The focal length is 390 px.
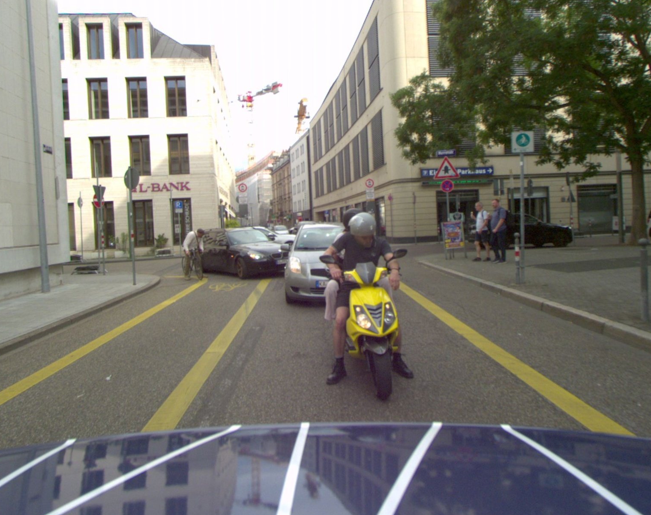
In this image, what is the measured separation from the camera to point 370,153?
106 feet

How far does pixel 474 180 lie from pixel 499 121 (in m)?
11.6

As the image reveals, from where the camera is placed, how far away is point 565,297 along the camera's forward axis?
7.32 metres

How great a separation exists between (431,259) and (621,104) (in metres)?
8.83

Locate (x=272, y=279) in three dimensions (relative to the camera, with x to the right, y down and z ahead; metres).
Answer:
(-1.60, 0.61, 11.57)

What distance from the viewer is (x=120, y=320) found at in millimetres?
7435

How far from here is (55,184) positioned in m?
10.0

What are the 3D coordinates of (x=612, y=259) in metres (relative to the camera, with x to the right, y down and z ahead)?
(8.08, 0.01, 11.53)

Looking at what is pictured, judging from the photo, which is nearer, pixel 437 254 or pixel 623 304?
pixel 623 304

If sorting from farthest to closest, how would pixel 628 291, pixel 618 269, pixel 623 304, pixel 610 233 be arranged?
pixel 610 233 → pixel 618 269 → pixel 628 291 → pixel 623 304

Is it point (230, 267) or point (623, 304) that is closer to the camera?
point (623, 304)

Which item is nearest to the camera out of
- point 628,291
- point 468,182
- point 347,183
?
point 628,291

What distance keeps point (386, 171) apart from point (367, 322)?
2557 cm

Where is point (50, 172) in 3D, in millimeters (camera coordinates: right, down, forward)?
(-7339, -2270, 9871)

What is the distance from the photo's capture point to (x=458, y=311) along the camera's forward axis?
7292 mm

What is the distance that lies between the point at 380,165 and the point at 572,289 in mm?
22554

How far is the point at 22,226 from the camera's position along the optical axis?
8743mm

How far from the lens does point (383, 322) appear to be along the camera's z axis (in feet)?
11.6

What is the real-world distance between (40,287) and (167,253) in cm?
1348

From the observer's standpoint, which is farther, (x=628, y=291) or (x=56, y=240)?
(x=56, y=240)

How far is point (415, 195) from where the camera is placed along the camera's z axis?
23856 millimetres

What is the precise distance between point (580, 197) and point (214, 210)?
24.7 meters

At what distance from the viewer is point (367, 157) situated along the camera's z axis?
3343cm
